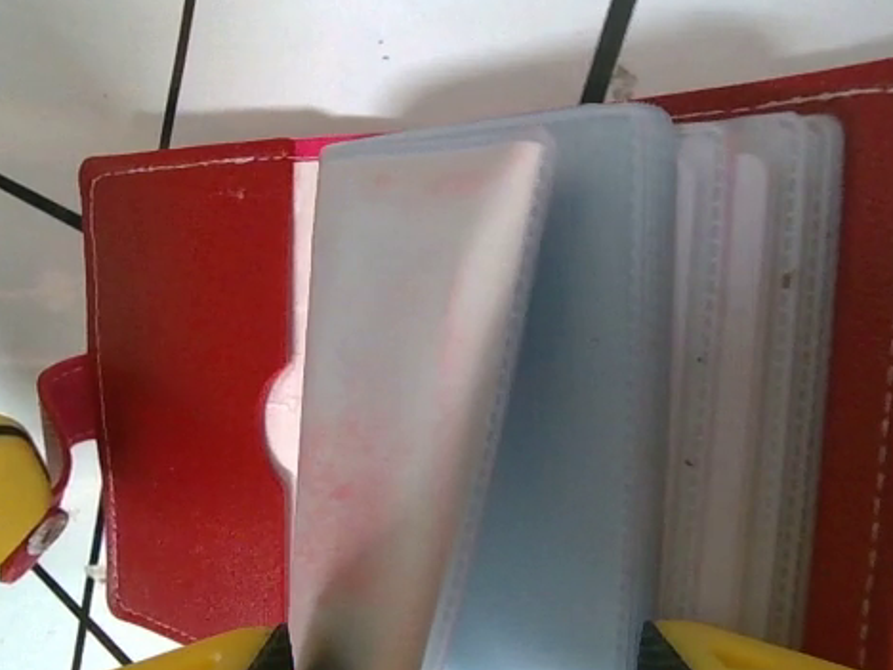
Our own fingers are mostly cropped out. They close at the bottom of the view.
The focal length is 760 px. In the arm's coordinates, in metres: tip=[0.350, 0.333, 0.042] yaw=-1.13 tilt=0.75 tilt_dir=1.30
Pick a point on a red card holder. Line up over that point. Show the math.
Red card holder: pixel (187, 226)
Going straight down, the gripper lands at: (464, 664)
Offset right in the picture ≈ -0.073 m
Offset up in the picture ≈ 0.066 m
Picture right, in the arm's axes = (cos(yaw), sin(yaw)) = (cos(-1.13), sin(-1.13)) = (0.427, -0.904)
Picture up, in the arm's axes = (-sin(yaw), cos(yaw)) = (0.904, 0.427)
Move = offset right × picture right + offset up × picture up = -0.073 × (0.427, -0.904) + 0.066 × (0.904, 0.427) = (0.028, 0.094) m
Goal = tip + move = (0.350, 0.333) + (0.028, 0.094) = (0.378, 0.427) m
Length of the move = √(0.028² + 0.094²) = 0.098 m
Already lined up (within 0.02 m)? 0.098 ≥ 0.02, so no
